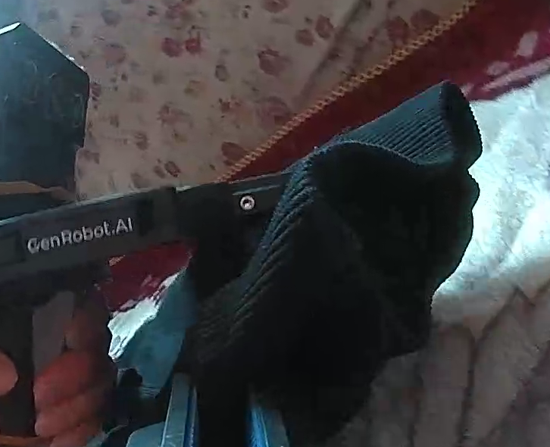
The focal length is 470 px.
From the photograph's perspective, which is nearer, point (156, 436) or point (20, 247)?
point (156, 436)

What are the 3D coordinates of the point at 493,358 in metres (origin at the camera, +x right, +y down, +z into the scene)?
(0.079, 0.045, 0.149)

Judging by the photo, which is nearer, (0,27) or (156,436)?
(156,436)

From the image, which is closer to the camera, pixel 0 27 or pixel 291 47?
pixel 291 47

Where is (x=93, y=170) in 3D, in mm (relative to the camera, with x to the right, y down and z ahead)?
(-280, -86, 689)

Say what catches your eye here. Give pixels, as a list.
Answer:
- pants (345,277)

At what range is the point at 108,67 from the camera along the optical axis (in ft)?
1.900

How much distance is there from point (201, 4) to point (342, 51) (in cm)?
17.2

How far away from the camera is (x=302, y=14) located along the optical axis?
42.1 centimetres

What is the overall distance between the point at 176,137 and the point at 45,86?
1.324ft

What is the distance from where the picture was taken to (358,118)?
0.407 meters

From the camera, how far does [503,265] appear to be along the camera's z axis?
7.06 inches

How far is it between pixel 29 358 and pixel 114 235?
2.61 inches

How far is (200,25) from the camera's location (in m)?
0.488

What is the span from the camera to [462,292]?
18.3 centimetres

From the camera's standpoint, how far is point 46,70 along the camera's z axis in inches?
6.71

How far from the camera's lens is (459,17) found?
1.147 ft

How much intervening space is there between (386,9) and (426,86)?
9.3cm
